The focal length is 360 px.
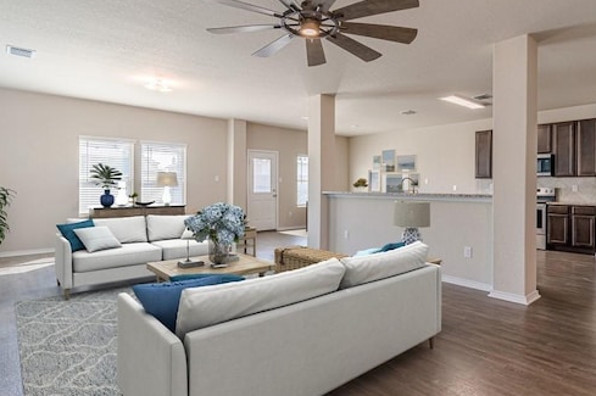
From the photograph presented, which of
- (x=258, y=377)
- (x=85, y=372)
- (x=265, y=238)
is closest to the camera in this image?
(x=258, y=377)

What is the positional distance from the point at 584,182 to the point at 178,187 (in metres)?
7.99

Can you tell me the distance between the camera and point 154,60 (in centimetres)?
453

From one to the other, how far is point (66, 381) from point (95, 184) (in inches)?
208

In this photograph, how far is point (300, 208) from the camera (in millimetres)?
10048

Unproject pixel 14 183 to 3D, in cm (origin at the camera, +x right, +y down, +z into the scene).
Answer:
(-461, -25, 633)

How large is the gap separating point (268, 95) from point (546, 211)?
17.8 ft

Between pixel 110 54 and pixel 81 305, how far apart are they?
2.80 metres

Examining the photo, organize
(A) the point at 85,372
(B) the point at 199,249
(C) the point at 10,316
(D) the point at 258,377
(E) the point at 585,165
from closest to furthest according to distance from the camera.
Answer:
1. (D) the point at 258,377
2. (A) the point at 85,372
3. (C) the point at 10,316
4. (B) the point at 199,249
5. (E) the point at 585,165

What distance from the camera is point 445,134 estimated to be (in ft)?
27.7

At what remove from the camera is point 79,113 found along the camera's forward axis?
6.81 meters

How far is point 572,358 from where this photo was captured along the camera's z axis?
7.86ft

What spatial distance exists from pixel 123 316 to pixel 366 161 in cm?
930

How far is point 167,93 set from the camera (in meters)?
6.17

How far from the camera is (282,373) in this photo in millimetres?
1774

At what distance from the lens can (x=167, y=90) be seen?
5.86m

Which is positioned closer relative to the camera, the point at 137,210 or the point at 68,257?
the point at 68,257

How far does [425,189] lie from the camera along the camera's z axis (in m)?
8.90

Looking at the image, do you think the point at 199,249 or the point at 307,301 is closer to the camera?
the point at 307,301

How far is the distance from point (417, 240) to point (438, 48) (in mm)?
2166

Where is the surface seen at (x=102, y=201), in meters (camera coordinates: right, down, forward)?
(-3.24, 0.05, 6.37)

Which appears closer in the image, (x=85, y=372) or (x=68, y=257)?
(x=85, y=372)

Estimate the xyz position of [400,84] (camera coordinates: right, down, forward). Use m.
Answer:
(1.57, -1.73, 5.34)
